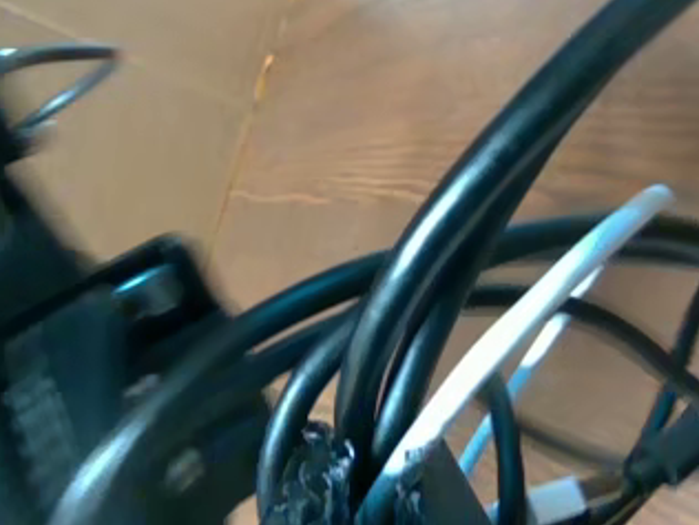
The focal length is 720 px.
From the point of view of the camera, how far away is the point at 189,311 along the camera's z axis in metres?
0.186

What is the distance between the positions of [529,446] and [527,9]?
1.058ft

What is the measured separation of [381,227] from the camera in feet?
2.050

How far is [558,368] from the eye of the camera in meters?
0.425

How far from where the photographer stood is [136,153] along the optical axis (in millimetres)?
890

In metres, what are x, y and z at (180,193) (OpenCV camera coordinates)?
(-0.218, -0.089, 0.923)

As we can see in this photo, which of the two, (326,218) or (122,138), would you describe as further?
(122,138)

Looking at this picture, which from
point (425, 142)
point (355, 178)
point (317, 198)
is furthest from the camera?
point (317, 198)

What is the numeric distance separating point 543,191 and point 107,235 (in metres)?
0.591

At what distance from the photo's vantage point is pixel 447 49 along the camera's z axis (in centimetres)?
61.5

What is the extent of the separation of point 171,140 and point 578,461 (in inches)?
26.68

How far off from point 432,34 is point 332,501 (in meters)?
0.618

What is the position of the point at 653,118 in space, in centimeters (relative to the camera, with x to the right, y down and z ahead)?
(17.8, -8.4, 41.4)

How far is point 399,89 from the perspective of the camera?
66.4 cm

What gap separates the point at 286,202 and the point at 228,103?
22.5 cm

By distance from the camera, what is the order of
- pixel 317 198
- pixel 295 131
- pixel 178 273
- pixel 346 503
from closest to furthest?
pixel 346 503, pixel 178 273, pixel 317 198, pixel 295 131

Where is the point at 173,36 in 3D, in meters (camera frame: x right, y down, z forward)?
(-0.225, -0.289, 0.902)

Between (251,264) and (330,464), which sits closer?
(330,464)

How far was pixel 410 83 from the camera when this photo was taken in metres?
0.653

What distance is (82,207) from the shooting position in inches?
34.10

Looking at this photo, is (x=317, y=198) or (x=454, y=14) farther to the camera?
(x=317, y=198)

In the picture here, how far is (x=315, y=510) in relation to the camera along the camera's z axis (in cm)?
7.5

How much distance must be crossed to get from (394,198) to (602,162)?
21.7cm
